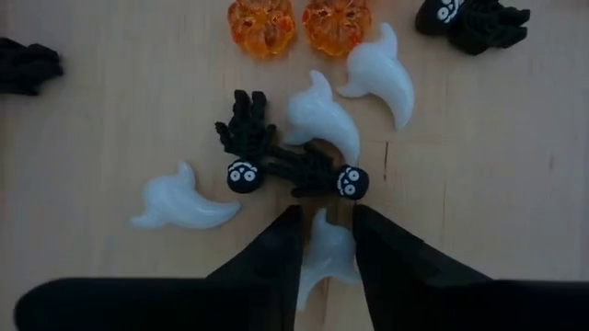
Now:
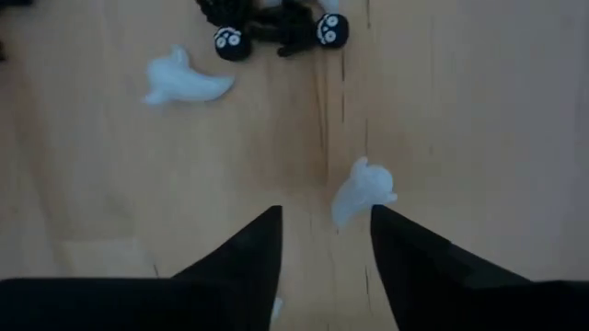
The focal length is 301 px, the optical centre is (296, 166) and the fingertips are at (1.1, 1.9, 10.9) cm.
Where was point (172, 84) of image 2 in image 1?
[169, 207]
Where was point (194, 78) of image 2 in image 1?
[196, 203]
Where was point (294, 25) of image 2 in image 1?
[314, 170]
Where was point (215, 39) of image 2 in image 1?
[229, 171]
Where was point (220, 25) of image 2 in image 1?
[236, 155]
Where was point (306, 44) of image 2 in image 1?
[323, 192]
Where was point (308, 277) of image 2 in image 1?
out of view
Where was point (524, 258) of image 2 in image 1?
out of view
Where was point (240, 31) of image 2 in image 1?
[257, 167]
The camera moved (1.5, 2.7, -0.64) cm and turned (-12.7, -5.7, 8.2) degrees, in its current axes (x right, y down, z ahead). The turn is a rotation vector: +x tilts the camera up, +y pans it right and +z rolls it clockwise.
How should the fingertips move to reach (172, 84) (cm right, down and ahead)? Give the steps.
Match in image 1: (169, 207)
Lens distortion: small
Without the rotation = (169, 207) rotated by (12.7, 5.7, -8.2) degrees = (206, 155)
Shift in y = 155 − 84 = 71 px
Pixels from centre = 155 − 166 = -11 px
Depth = (focal length × move down − pixels from centre × move ahead) / shift = (301 × 2.7 − (-11) × (-0.64)) / 71 = (812.7 − 7.04) / 71 = 805.66 / 71 = 11.3 cm
Right of the camera = (x − centre x) × depth / focal length = (172 − 296) × 11.3 / 301 = -4.7 cm
Down from the camera = (y − centre y) × depth / focal length = (84 − 166) × 11.3 / 301 = -3.1 cm
Offset = (right, down, depth) − fingertips = (-4.7, -3.1, 11.3) − (1.1, 1.9, 10.9) = (-5.8, -5.0, 0.4) cm
Is that point where the fingertips would close? no
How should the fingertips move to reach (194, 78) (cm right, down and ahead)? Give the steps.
Match in image 1: (196, 203)
Lens distortion: small
Without the rotation = (196, 203) rotated by (12.7, 5.7, -8.2) degrees = (230, 147)
Shift in y = 147 − 78 = 69 px
Pixels from centre = 147 − 166 = -19 px
Depth = (focal length × move down − pixels from centre × move ahead) / shift = (301 × 2.7 − (-19) × (-0.64)) / 69 = (812.7 − 12.16) / 69 = 800.54 / 69 = 11.6 cm
Right of the camera = (x − centre x) × depth / focal length = (194 − 296) × 11.6 / 301 = -3.9 cm
Down from the camera = (y − centre y) × depth / focal length = (78 − 166) × 11.6 / 301 = -3.4 cm
Offset = (right, down, depth) − fingertips = (-3.9, -3.4, 11.6) − (1.1, 1.9, 10.9) = (-5.0, -5.3, 0.7) cm
Is that point where the fingertips would close? no
